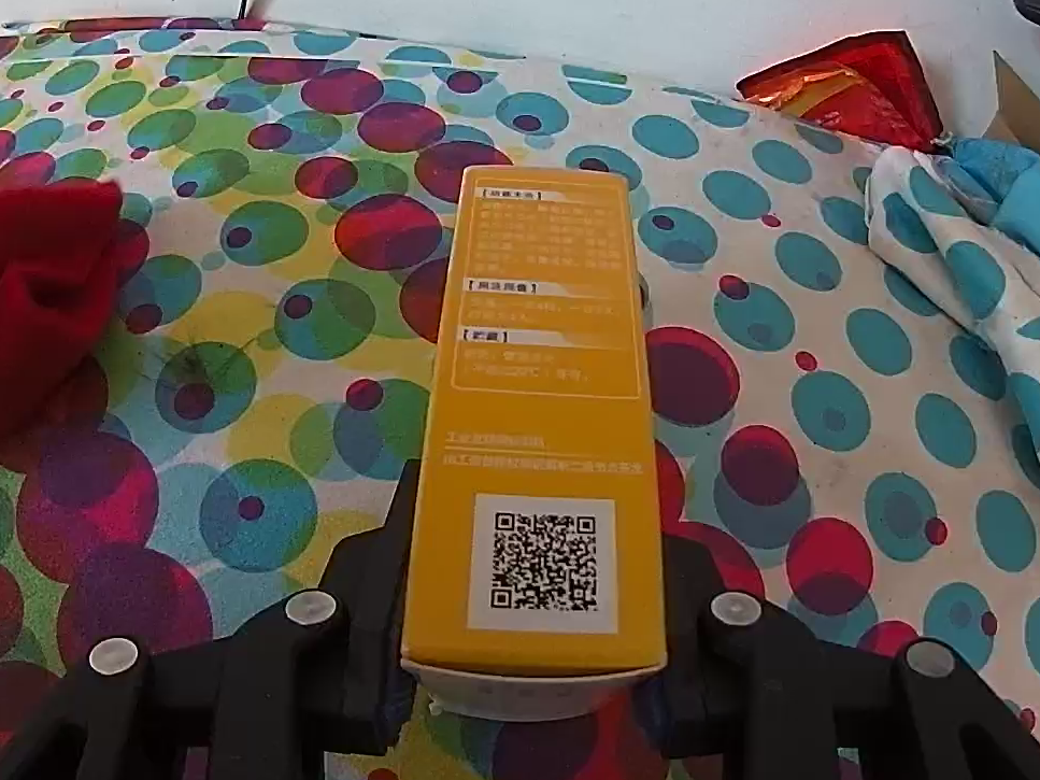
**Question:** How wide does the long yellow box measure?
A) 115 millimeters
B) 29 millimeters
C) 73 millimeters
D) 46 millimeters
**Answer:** B

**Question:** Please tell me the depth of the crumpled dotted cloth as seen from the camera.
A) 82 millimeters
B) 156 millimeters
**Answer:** B

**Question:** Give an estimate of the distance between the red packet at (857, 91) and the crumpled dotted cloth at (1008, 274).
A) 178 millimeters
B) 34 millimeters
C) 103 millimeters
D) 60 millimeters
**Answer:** C

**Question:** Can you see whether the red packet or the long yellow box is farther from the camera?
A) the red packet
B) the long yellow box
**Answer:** A

